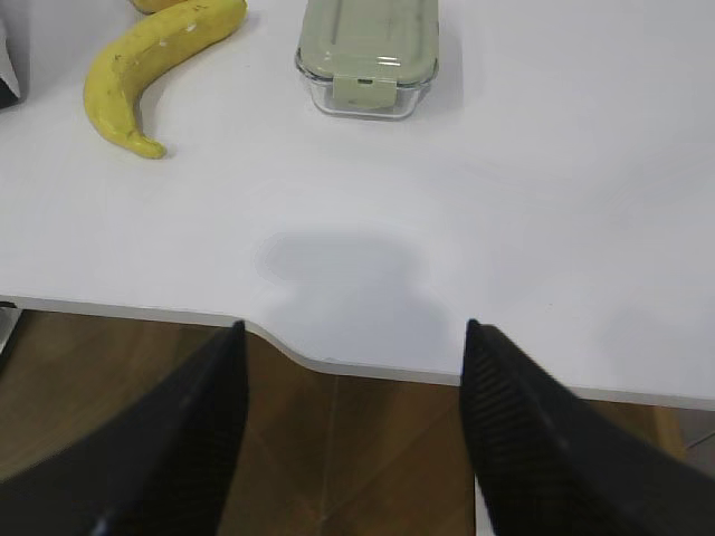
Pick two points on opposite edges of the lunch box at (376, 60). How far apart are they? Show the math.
Real span ~ 10.5 cm
Edge pixels: (295, 60), (438, 60)
Apparent span = 438 - 295 = 143 px
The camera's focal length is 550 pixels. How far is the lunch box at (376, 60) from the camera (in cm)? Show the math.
Distance from the camera = focal length * real span / apparent span = 550 * 10.5 / 143 = 40.4 cm
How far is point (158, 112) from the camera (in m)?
0.439
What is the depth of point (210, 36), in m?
0.478
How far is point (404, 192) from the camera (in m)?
0.398
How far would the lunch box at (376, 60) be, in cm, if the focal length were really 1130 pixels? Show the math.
Distance from the camera = focal length * real span / apparent span = 1130 * 10.5 / 143 = 83.0 cm
